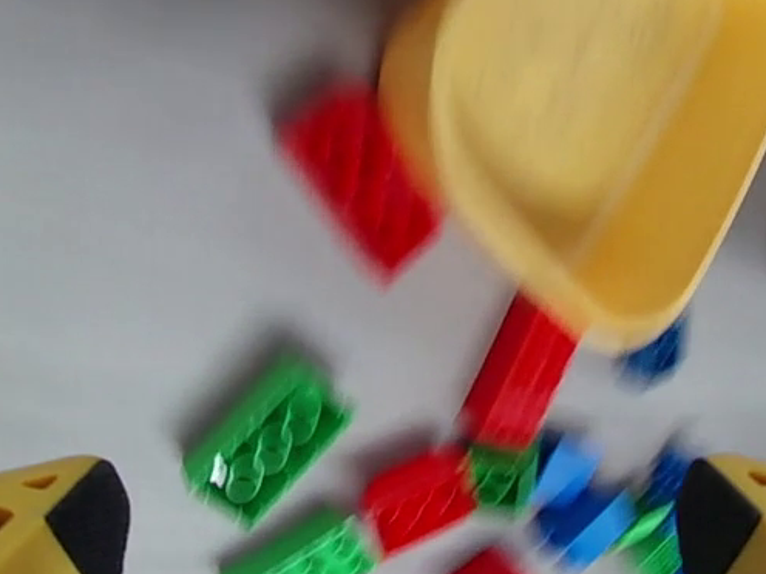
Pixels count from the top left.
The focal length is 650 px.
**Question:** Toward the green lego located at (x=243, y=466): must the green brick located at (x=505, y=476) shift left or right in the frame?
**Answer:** left

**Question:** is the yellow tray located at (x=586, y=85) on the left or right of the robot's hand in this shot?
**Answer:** right

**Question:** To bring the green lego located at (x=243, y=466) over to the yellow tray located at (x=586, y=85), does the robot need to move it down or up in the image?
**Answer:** up

